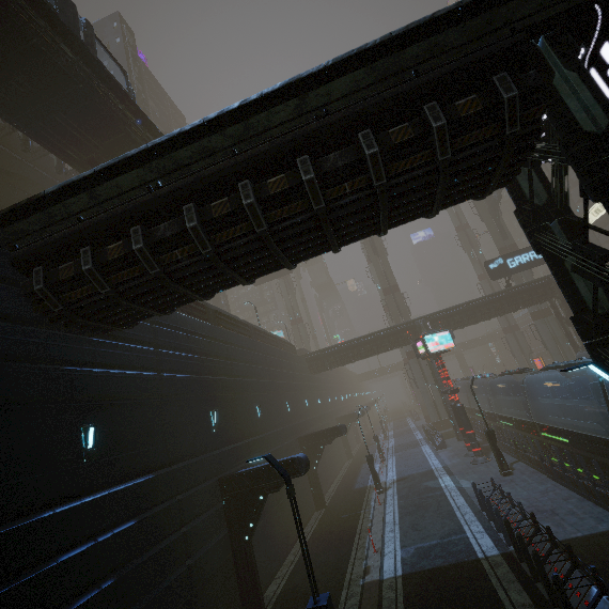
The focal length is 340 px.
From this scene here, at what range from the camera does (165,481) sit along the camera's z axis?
10718 millimetres

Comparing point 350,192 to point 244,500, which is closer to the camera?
point 350,192

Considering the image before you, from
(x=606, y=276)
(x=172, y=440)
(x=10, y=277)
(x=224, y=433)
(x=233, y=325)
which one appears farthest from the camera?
(x=233, y=325)

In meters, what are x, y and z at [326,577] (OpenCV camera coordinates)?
(0.90, 11.09, 13.86)

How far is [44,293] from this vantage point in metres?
8.03

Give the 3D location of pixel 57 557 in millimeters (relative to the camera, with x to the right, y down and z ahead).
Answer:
(-5145, 5260, 7160)

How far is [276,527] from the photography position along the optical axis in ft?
57.1

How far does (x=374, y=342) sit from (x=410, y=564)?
23734mm

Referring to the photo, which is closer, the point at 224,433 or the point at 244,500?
the point at 244,500

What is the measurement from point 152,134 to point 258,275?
53.8ft

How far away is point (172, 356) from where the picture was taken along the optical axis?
1338cm

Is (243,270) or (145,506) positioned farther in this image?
(145,506)

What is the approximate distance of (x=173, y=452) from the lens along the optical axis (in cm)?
1188

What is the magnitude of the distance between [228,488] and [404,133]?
13413 mm

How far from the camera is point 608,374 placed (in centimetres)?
701

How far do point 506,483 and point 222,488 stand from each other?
15.0 m

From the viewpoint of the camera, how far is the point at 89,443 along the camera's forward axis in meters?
8.80

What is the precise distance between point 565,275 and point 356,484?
24789mm

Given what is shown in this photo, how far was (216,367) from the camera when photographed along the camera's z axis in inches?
652

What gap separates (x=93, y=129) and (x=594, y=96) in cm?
2109

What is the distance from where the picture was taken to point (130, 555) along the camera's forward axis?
8.70 metres

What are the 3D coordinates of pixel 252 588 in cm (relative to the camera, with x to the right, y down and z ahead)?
(-188, 1035, 1248)

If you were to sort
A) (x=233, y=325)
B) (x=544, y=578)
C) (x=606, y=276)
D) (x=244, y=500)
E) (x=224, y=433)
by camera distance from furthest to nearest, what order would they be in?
(x=233, y=325) → (x=224, y=433) → (x=244, y=500) → (x=544, y=578) → (x=606, y=276)
